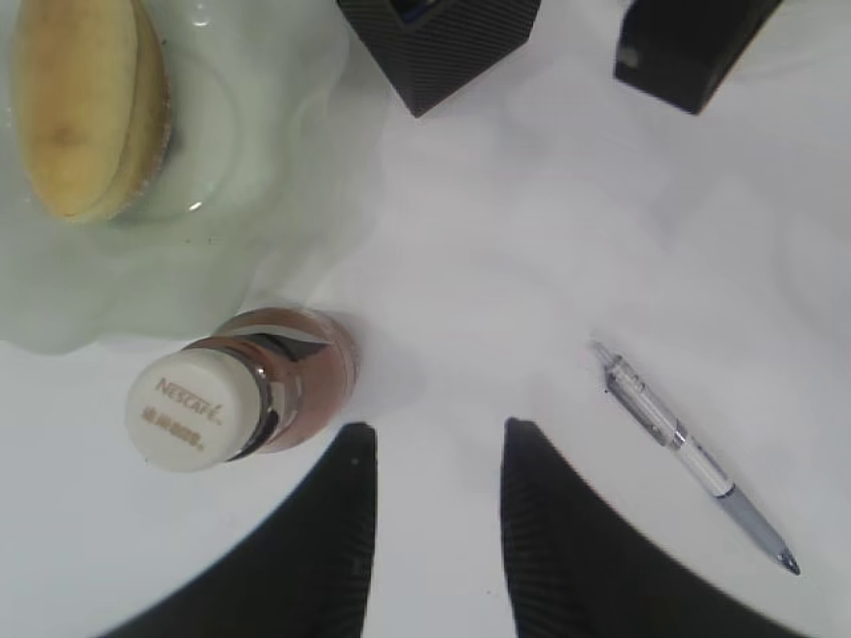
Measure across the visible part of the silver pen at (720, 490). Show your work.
Physical size ~ 14.8 cm
Edge pixels: (593, 349), (795, 573)
Size in pixels = sqrt((795 - 593)**2 + (573 - 349)**2) = 302 px
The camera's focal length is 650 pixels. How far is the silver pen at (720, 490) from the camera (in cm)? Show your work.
Depth = focal length * physical size / size in pixels = 650 * 14.8 / 302 = 31.9 cm
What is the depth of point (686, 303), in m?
0.334
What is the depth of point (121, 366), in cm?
33.3
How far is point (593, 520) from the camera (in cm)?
8.5
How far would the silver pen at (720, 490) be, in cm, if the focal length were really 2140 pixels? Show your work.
Depth = focal length * physical size / size in pixels = 2140 * 14.8 / 302 = 104.9 cm
